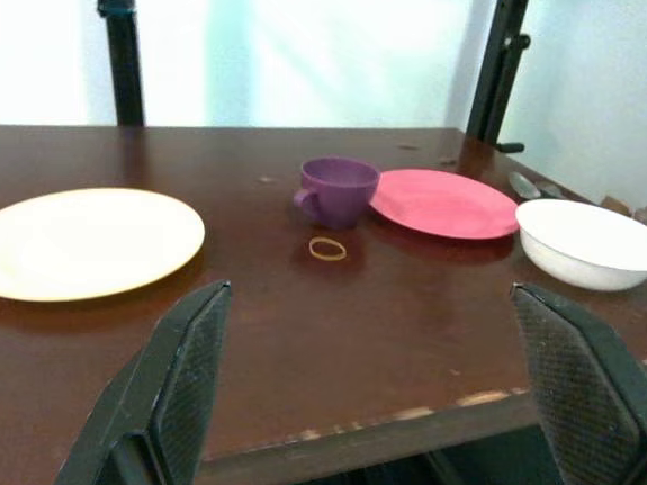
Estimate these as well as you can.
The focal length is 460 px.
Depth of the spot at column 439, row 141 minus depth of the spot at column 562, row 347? 28.1 inches
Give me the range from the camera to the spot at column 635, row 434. 2.6 inches
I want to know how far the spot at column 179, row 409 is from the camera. 3.0 inches
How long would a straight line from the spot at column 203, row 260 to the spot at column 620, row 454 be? 15.1 inches
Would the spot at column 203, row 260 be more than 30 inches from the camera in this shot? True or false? False
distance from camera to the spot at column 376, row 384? 12.5 inches
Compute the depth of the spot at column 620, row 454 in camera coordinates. 2.7 inches
